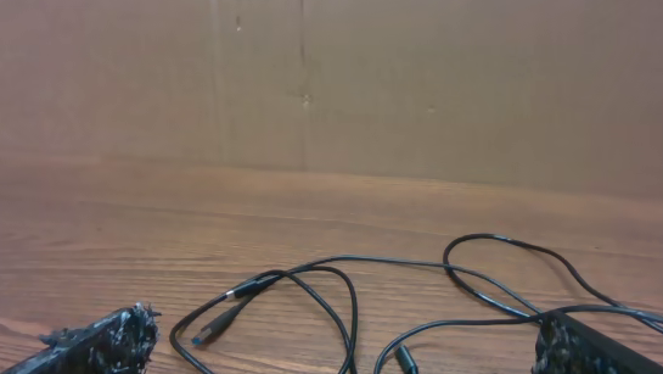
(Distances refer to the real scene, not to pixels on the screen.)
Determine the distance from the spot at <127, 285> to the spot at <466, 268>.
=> 347 mm
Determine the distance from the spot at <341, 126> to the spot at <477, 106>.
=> 205 mm
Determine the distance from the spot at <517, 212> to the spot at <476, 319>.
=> 226 mm
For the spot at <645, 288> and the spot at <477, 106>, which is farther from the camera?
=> the spot at <477, 106>
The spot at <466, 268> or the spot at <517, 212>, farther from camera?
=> the spot at <517, 212>
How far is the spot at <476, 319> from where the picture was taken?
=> 347 mm
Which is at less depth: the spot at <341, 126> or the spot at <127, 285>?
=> the spot at <127, 285>
